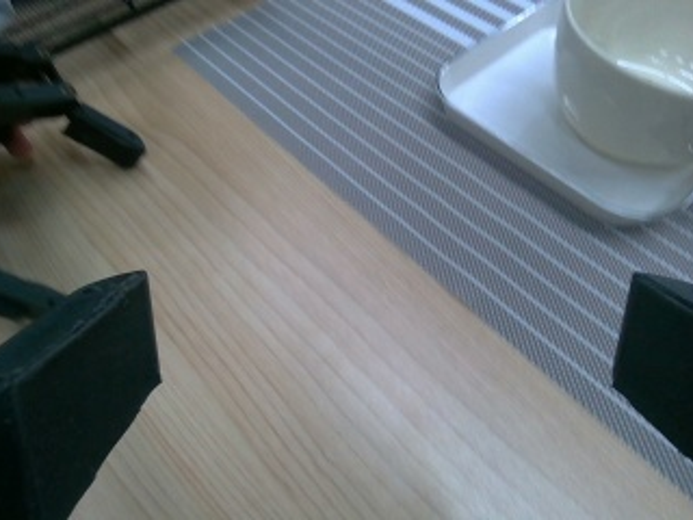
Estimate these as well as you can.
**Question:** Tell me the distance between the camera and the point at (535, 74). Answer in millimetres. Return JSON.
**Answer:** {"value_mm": 302}

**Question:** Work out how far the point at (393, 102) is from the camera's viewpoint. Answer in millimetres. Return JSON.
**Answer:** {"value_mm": 294}

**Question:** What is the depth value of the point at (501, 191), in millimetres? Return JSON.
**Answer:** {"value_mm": 256}

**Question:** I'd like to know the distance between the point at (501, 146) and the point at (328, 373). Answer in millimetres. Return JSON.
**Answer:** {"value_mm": 154}

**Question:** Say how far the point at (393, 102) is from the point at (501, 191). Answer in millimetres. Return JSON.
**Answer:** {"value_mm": 91}

